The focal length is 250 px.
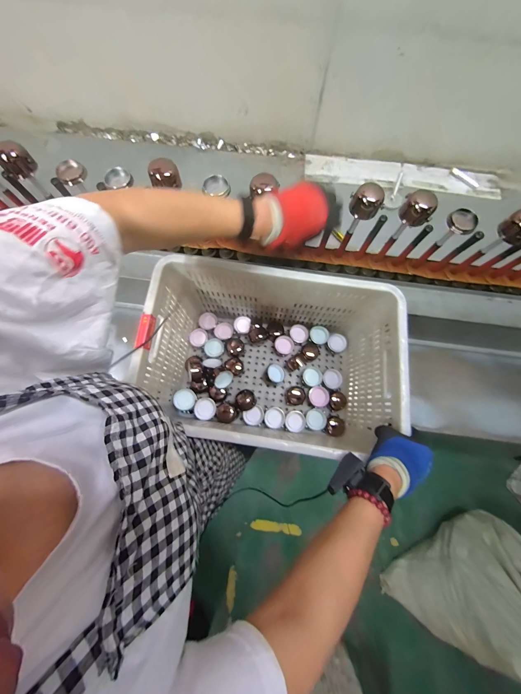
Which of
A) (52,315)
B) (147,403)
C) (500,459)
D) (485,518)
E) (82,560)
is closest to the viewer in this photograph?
(82,560)

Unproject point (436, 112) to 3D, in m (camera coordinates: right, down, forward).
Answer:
(0.444, -0.593, 0.623)

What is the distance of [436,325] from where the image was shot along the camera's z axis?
679 millimetres

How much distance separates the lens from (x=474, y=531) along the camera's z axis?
42.97 inches

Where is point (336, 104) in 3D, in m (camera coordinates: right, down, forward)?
(0.202, -0.642, 0.653)

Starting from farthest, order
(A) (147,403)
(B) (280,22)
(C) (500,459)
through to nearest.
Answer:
(C) (500,459), (B) (280,22), (A) (147,403)

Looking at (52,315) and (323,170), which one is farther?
(323,170)

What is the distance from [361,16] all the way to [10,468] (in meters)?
0.931

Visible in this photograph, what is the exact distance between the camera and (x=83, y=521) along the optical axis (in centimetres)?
18.3

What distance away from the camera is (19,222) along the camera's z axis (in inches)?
8.47

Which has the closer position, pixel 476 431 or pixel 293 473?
pixel 476 431

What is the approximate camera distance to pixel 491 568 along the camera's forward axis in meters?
1.094

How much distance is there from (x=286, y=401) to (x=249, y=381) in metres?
0.125

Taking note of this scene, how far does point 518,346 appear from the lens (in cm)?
78.7

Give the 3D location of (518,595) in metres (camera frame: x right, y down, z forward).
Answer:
(1.023, 0.985, 0.980)

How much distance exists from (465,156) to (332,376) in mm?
757

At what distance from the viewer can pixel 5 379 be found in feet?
0.630

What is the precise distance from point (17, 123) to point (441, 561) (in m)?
2.304

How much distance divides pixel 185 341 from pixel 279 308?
0.295 meters

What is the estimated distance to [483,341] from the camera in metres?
0.773

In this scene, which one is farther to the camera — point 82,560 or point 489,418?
point 489,418

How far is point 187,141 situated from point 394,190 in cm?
64.8

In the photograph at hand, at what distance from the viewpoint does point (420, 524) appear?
1.300 metres
